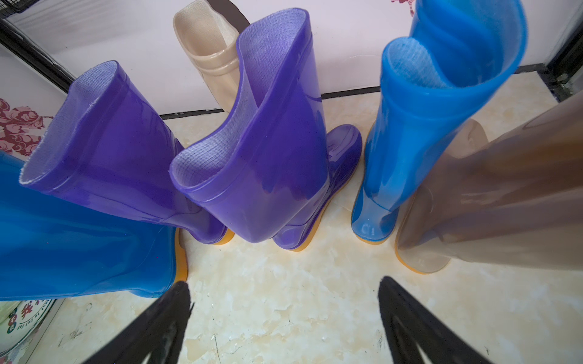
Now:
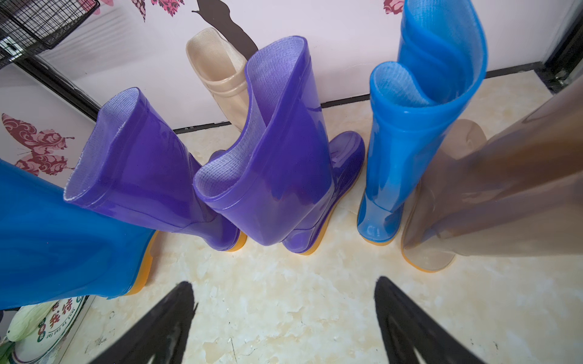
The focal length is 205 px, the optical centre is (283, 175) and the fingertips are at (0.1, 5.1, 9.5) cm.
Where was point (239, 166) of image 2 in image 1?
[225, 153]
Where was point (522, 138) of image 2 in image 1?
[535, 138]
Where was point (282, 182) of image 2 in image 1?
[274, 174]
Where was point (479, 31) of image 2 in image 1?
[516, 3]
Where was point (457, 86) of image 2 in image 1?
[480, 71]
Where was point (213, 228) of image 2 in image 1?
[200, 220]
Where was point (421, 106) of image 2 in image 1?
[442, 88]
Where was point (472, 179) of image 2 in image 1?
[476, 179]
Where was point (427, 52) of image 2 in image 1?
[447, 31]
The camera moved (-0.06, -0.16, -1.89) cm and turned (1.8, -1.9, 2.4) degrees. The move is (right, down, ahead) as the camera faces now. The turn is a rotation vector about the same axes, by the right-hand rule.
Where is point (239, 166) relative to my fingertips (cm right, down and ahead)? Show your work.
Same point in image 1: (225, 153)
Lens distortion: small
Corrected for the turn = (225, 153) rotated by (-1.8, 1.9, -2.4) degrees = (232, 162)
Disparity in x = 232 - 239 = -7 px, too small to triangulate
Estimated depth ≈ 15.2 cm
Right of the camera = (x - centre x) * depth / focal length = (239 - 283) * 15.2 / 205 = -3.3 cm
Down from the camera = (y - centre y) * depth / focal length = (166 - 175) * 15.2 / 205 = -0.7 cm
From the fingertips = (right, down, depth) - fingertips = (-3.3, -0.7, 15.2) - (0.1, 5.1, 9.5) = (-3.4, -5.8, 5.7) cm
If I closed now, would that point be between the fingertips? no
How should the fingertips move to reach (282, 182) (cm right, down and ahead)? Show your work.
Same point in image 1: (274, 174)
Lens distortion: small
Corrected for the turn = (274, 174) rotated by (-1.8, 1.9, -2.4) degrees = (281, 181)
Disparity in x = 281 - 282 = -1 px, too small to triangulate
Estimated depth ≈ 16.6 cm
Right of the camera = (x - centre x) * depth / focal length = (282 - 283) * 16.6 / 205 = -0.1 cm
Down from the camera = (y - centre y) * depth / focal length = (182 - 175) * 16.6 / 205 = 0.6 cm
From the fingertips = (right, down, depth) - fingertips = (-0.1, 0.6, 16.6) - (0.1, 5.1, 9.5) = (-0.2, -4.5, 7.1) cm
If I closed now, would that point be between the fingertips? no
